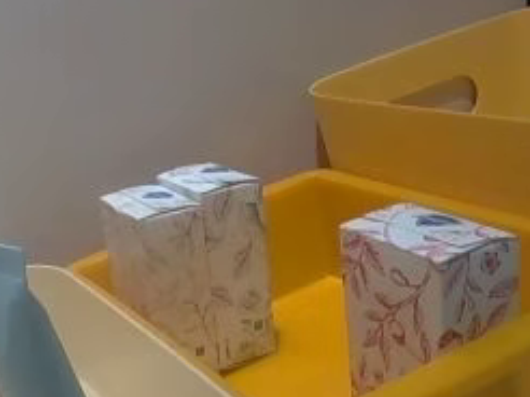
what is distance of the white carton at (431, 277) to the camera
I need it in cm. 29.0 centimetres
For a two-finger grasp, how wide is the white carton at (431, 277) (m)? 0.068 metres
